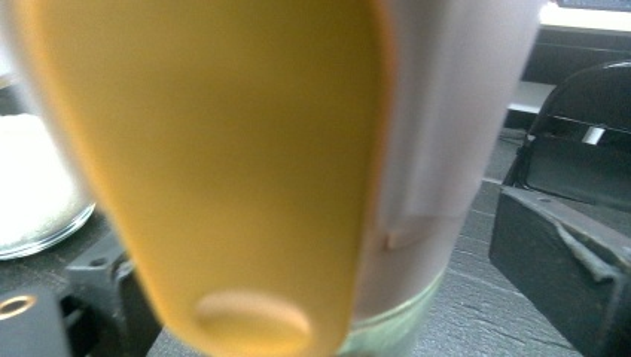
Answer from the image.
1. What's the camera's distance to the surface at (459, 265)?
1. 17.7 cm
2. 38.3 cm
2.
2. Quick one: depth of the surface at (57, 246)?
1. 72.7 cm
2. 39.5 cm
2.
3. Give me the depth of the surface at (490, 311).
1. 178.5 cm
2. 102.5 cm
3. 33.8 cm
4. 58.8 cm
3.
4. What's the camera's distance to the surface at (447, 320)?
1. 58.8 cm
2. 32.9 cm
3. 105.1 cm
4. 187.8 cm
2.
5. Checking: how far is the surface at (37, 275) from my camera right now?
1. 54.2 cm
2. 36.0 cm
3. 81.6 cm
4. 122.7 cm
2.
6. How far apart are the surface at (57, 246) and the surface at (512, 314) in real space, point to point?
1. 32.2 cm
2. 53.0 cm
2.
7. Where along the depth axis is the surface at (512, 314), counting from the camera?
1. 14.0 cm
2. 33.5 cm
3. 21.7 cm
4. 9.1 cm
2.
